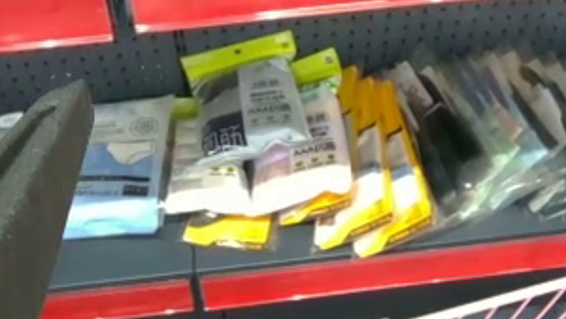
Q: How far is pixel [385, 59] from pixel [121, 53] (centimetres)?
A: 35.6
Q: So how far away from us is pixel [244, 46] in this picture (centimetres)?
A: 82.1
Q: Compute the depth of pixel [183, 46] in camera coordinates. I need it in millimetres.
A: 815
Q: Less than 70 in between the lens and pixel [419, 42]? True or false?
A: true
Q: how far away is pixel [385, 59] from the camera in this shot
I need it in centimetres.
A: 85.6
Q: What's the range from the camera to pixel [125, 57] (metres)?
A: 0.833
